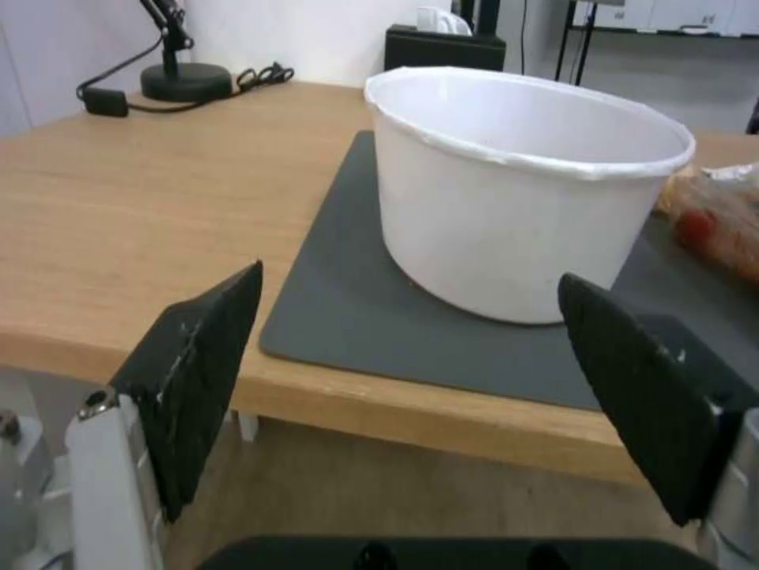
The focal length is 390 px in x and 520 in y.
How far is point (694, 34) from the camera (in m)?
2.335
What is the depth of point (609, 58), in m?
2.549
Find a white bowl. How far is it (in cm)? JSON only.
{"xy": [520, 180], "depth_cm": 20.9}
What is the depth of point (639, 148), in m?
0.296
